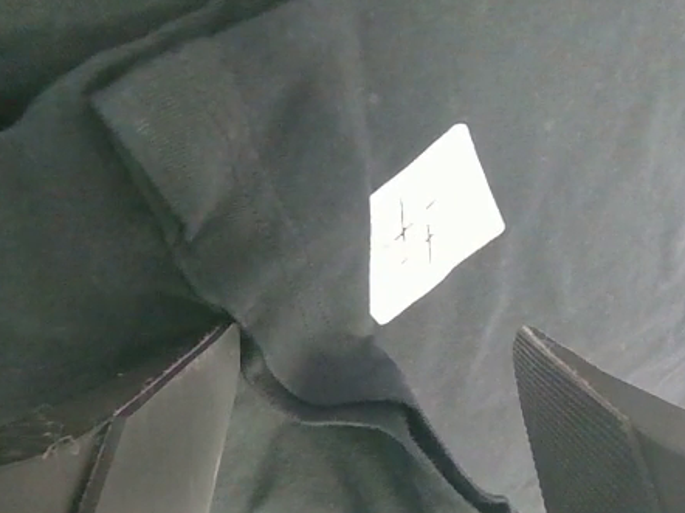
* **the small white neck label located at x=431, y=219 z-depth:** 17.1 cm
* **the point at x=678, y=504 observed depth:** 6.3 cm
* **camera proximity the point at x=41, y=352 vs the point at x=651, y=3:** the point at x=41, y=352
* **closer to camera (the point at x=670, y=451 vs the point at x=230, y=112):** the point at x=670, y=451
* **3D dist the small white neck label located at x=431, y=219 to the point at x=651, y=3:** 8.6 cm
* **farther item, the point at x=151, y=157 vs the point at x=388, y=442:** the point at x=388, y=442
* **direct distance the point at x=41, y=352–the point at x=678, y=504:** 11.9 cm
